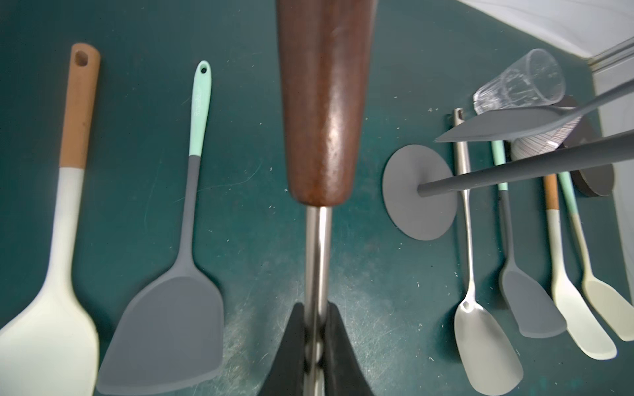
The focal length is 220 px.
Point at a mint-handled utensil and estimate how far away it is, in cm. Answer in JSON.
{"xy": [538, 316], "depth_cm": 32.7}
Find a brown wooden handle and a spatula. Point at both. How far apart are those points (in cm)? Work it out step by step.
Brown wooden handle: at (84, 55), depth ≈ 23.0 cm
Spatula: at (163, 353), depth ≈ 21.3 cm
Gap across the image ≈ 29.4 cm
Depth gap = 23.0 − 21.3 = 1.7 cm
Distance = √(gap across the image² + depth gap²) = √(29.4² + 1.7²) = 29.4 cm
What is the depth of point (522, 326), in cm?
31.4
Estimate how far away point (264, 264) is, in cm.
26.1
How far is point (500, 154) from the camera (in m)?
0.391
